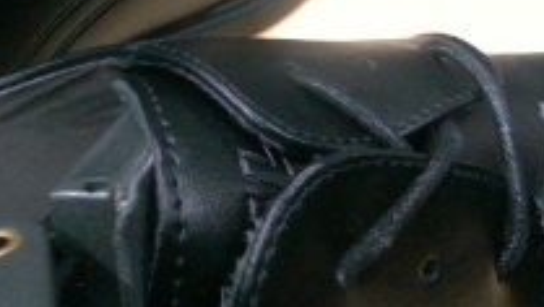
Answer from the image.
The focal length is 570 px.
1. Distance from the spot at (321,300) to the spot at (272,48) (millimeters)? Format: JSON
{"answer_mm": 45}
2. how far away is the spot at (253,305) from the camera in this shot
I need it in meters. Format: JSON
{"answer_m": 0.073}
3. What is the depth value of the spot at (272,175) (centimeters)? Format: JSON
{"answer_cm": 8.1}
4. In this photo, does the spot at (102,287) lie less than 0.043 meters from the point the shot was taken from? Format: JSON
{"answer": false}
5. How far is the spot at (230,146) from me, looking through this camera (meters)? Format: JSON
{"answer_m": 0.083}
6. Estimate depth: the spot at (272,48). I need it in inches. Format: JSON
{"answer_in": 3.9}
